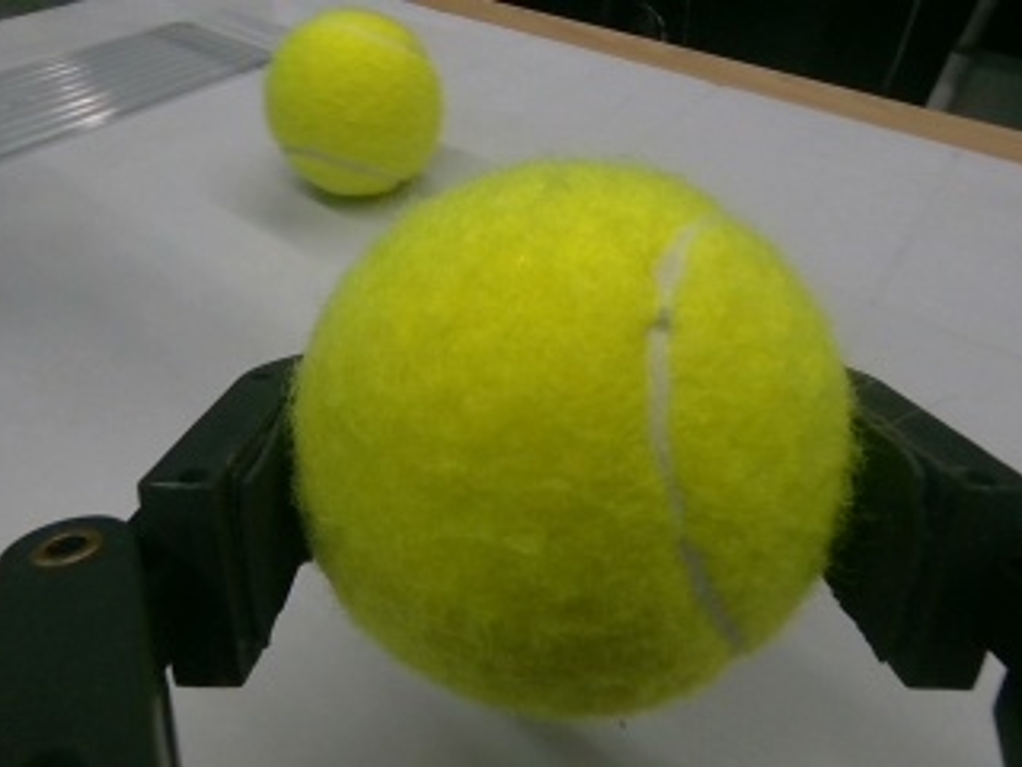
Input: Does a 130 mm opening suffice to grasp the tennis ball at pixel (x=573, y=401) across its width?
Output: Yes.
